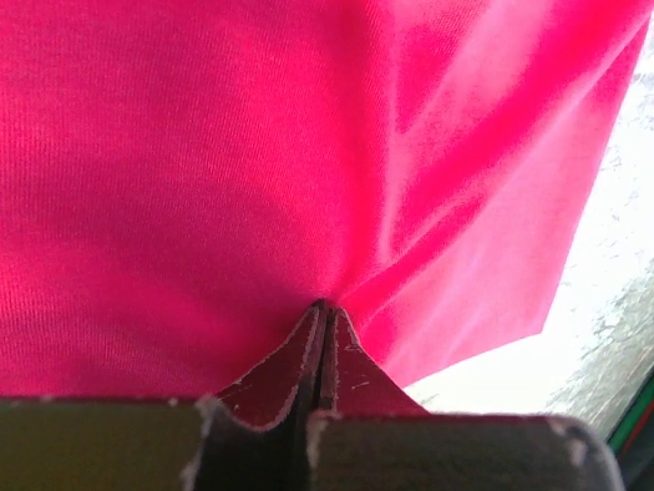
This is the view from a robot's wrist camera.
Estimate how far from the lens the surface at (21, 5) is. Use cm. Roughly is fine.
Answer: Roughly 9 cm.
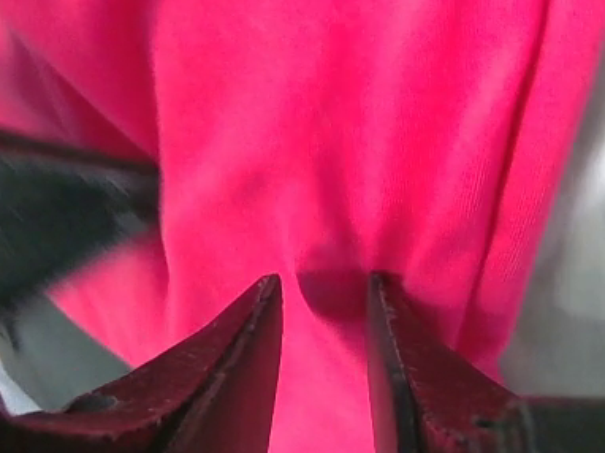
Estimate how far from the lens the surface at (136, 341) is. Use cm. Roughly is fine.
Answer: Roughly 24 cm.
